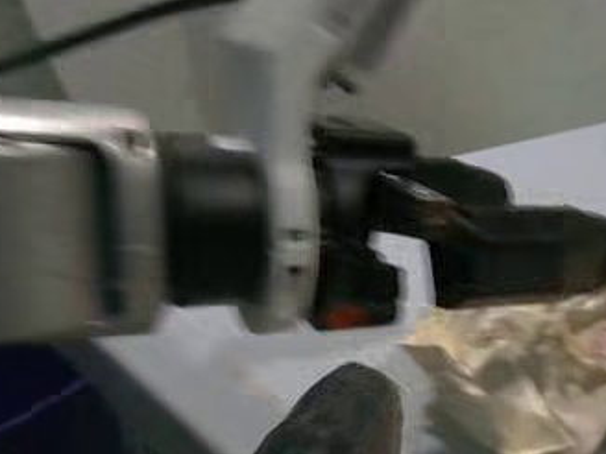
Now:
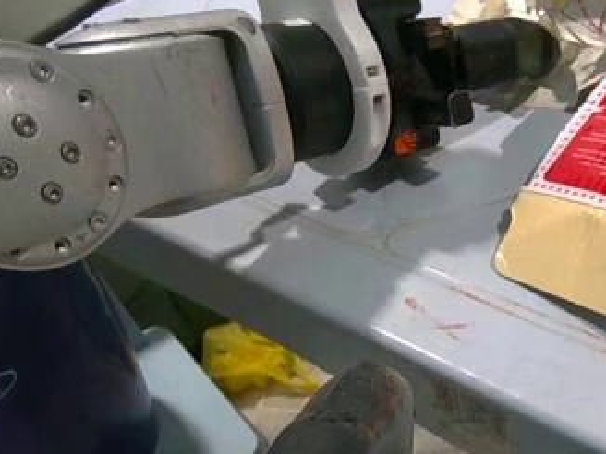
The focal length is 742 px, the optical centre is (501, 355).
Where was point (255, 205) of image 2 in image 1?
hidden
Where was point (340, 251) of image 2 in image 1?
out of view
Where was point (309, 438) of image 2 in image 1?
on the gripper
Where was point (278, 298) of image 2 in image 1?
out of view
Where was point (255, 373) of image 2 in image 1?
out of view
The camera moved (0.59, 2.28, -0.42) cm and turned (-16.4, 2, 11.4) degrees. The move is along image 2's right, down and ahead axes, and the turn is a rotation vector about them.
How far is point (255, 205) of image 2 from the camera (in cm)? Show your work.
Match in image 1: hidden, so can't triangulate
Depth ≈ 31.6 cm
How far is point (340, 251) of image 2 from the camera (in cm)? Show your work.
Match in image 1: out of view, so can't triangulate
Depth ≈ 28.7 cm
